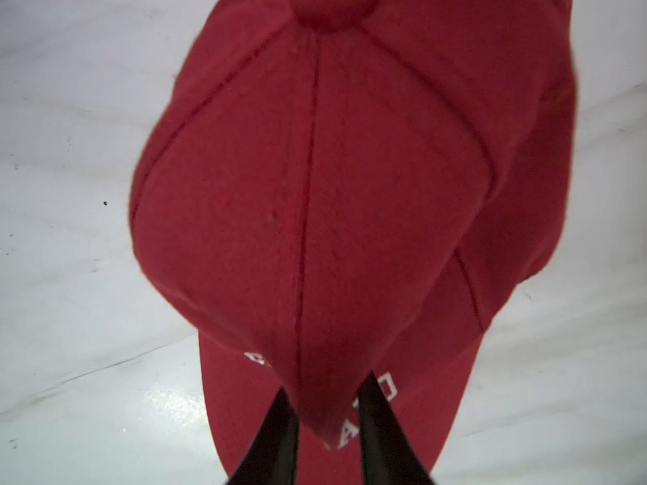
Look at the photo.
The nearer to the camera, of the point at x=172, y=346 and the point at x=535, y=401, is the point at x=535, y=401.
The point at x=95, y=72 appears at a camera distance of 8.4 inches.
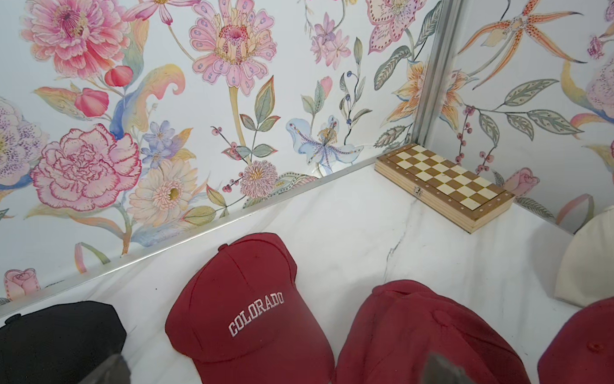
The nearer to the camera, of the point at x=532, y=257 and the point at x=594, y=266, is the point at x=594, y=266.
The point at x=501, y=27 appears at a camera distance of 25.1 inches.
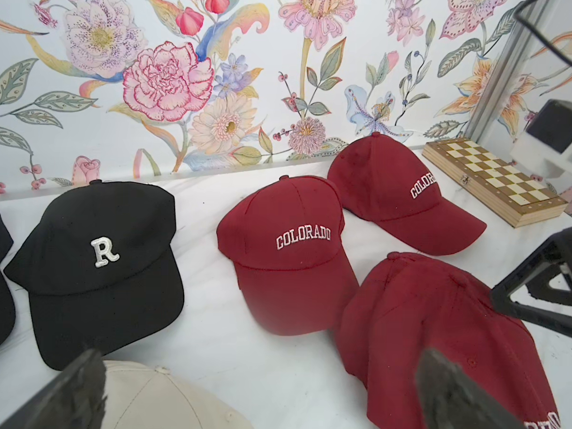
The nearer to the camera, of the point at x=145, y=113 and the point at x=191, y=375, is the point at x=191, y=375.
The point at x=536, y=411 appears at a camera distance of 10.8 inches.
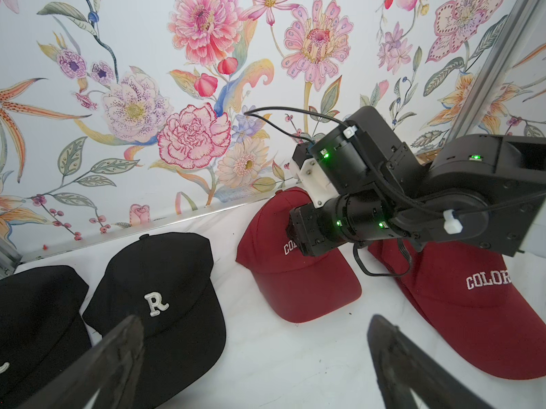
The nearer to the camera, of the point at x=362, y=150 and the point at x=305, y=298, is the point at x=362, y=150.
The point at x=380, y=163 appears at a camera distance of 8.1 inches.
